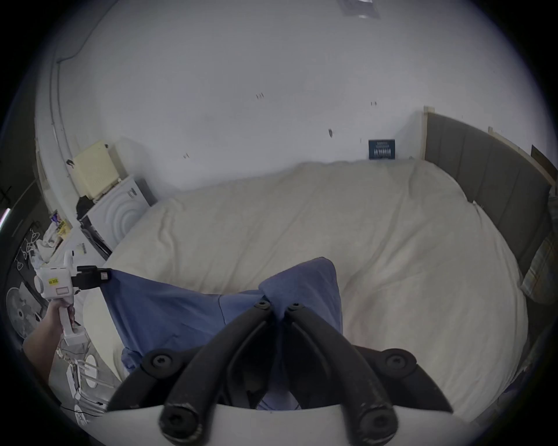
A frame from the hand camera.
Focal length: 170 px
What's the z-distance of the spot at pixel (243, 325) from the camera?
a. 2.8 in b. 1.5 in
a. 2.8 in
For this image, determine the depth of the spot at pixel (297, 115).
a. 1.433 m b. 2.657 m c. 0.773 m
c. 0.773 m
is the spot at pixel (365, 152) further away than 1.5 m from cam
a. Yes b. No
b. No
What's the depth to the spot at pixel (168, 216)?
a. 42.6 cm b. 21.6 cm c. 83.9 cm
c. 83.9 cm
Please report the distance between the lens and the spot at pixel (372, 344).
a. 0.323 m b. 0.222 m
b. 0.222 m
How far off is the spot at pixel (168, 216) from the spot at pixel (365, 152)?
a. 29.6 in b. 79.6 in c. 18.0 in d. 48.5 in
d. 48.5 in
